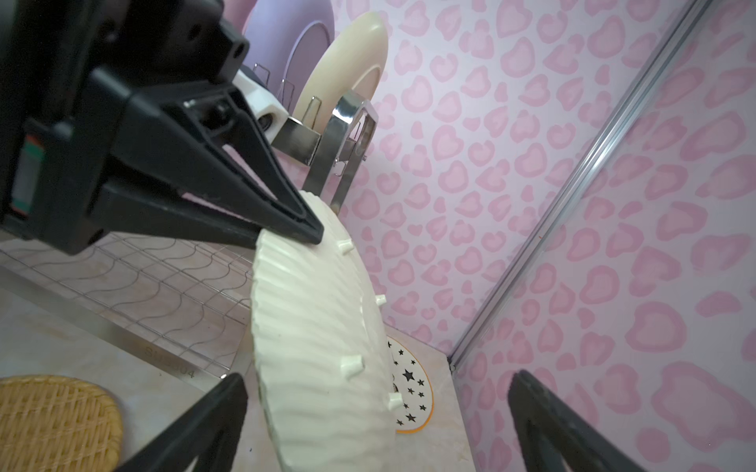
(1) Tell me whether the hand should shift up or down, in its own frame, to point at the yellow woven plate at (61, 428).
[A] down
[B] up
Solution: A
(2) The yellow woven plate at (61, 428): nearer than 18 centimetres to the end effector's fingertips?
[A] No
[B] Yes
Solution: A
